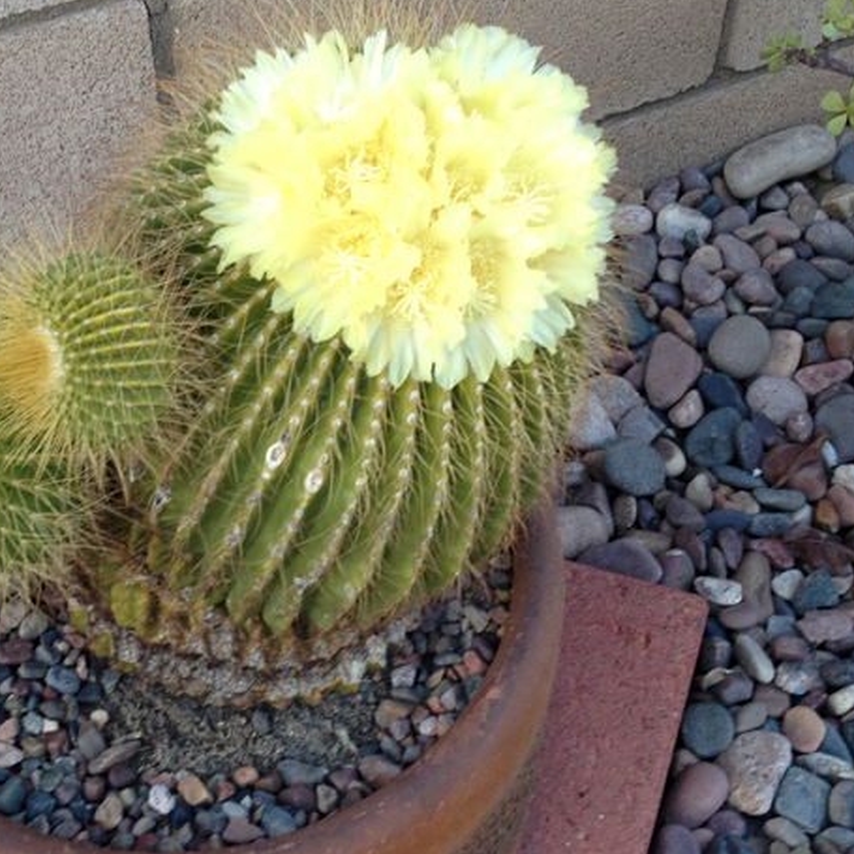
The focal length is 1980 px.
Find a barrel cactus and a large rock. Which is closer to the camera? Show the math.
Barrel cactus: pixel (265, 370), depth: about 75.5 cm
Large rock: pixel (777, 160), depth: about 136.3 cm
Depths: 75.5 < 136.3
Closer: barrel cactus
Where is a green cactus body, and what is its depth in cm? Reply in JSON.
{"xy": [312, 479], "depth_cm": 74.7}
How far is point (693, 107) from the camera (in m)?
1.34
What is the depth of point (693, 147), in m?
1.37
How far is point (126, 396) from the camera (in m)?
0.71
